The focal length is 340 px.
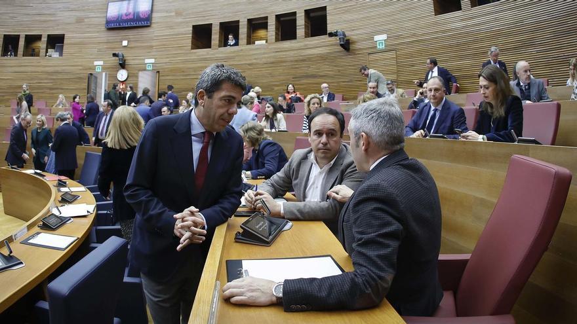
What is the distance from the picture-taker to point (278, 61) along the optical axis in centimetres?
1067

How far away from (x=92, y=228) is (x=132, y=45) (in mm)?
12355

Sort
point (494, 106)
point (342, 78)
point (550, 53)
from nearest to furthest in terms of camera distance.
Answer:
point (494, 106) → point (550, 53) → point (342, 78)

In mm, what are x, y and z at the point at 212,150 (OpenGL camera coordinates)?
(-335, 52, -1478)

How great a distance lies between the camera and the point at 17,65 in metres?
13.5

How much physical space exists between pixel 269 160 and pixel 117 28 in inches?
505

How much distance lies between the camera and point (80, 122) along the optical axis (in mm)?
9828

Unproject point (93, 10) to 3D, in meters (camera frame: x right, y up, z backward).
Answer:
(-7.64, 5.94, -13.20)

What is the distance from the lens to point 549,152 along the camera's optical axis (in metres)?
1.54

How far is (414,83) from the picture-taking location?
8.27m

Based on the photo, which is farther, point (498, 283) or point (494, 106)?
point (494, 106)

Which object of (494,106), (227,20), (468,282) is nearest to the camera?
(468,282)

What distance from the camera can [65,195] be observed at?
285cm

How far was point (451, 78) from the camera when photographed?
23.5ft

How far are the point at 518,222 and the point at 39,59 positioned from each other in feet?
54.6

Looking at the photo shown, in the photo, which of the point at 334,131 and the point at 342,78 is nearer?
the point at 334,131

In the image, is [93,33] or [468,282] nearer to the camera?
[468,282]

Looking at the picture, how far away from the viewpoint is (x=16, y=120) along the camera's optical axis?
24.0 ft

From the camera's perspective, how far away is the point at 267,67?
10.8 m

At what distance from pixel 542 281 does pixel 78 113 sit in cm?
1114

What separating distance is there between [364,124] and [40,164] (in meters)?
6.59

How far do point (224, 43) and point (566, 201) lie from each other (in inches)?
519

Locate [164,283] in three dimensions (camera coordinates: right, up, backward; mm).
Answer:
(-534, -524, -1446)
